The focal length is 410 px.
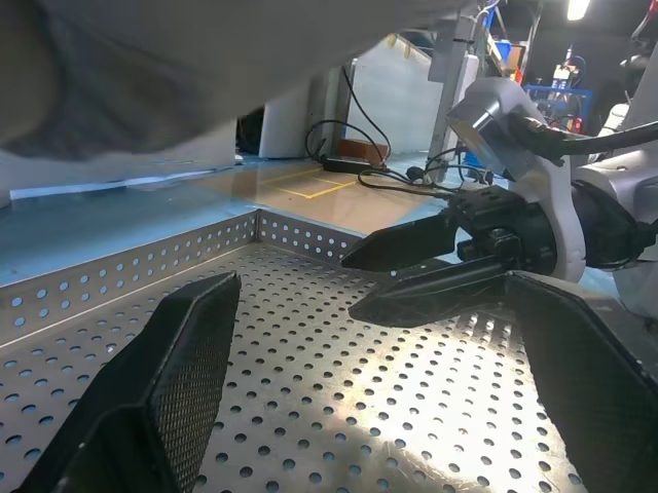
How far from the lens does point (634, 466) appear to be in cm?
6.0

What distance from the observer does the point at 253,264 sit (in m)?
0.406

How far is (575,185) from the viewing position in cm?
22.1

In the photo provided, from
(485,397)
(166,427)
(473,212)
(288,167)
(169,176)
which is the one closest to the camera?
(166,427)

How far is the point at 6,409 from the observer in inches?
7.96

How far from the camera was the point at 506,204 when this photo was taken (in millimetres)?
208

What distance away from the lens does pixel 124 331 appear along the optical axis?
0.275 m

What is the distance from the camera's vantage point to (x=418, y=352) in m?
0.304

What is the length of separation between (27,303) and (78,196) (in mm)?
333

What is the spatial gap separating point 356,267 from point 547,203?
11.6 cm

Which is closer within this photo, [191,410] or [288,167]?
[191,410]

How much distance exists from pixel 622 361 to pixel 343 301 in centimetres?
30.3

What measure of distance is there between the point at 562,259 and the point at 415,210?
1.666 feet

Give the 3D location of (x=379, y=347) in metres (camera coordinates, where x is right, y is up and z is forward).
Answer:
(0.038, -0.072, 0.303)

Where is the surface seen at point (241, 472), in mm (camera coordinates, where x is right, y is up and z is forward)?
(-42, -107, 194)

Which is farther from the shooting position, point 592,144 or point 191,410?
point 592,144

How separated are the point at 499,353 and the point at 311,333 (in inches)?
5.84

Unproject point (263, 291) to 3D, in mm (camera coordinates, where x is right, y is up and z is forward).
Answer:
(-58, -36, 361)

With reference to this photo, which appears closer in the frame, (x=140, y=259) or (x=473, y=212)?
(x=473, y=212)

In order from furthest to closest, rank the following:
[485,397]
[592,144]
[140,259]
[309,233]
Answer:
[309,233], [140,259], [485,397], [592,144]

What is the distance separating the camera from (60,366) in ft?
0.768

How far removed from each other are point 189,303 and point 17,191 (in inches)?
21.45

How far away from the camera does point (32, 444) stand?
0.615ft
